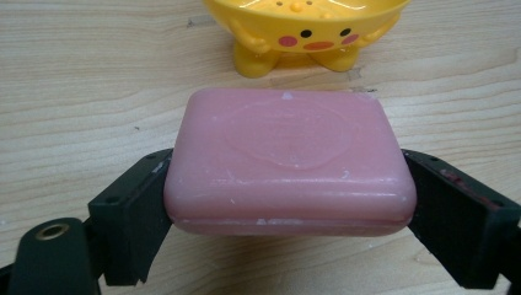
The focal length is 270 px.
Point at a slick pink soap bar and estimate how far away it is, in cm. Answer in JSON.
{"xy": [288, 166], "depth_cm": 7.6}
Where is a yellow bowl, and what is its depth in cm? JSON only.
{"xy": [318, 27], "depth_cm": 13.0}
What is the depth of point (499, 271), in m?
0.064
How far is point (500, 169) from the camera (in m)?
0.171
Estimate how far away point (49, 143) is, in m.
0.149
